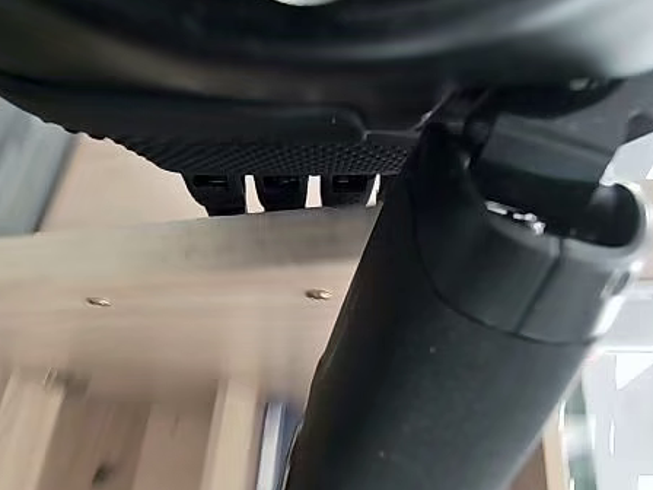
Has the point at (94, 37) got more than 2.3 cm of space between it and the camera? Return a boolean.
true
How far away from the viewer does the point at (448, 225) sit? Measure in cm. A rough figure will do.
approximately 6 cm
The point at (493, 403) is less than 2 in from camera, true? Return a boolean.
false
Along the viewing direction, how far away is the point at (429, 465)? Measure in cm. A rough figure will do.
approximately 7 cm
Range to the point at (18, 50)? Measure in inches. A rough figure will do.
approximately 2 in
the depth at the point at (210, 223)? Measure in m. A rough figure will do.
approximately 0.12 m
